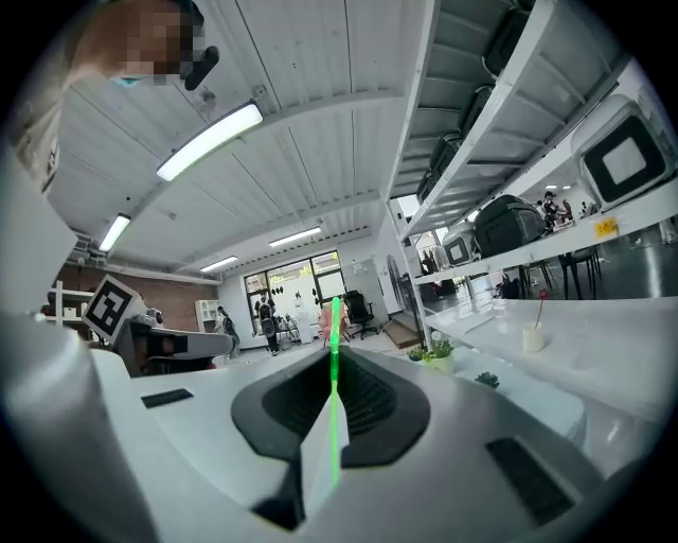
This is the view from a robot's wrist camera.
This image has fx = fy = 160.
Depth-wise, pixel <470, 169> or pixel <249, 304>: which comes first?
pixel <470, 169>

What's the z-distance of pixel <300, 338> from the camera, in m? Number only.
4.37

Taking 3 metres as the threshold, is pixel <397, 244> beyond it from the camera? Answer yes or no.
yes

Depth-wise, which is further back, pixel <214, 296> or pixel <290, 158>?
pixel <214, 296>

Is distance camera to pixel <282, 277> smaller than 7 metres? Answer yes or no.
yes

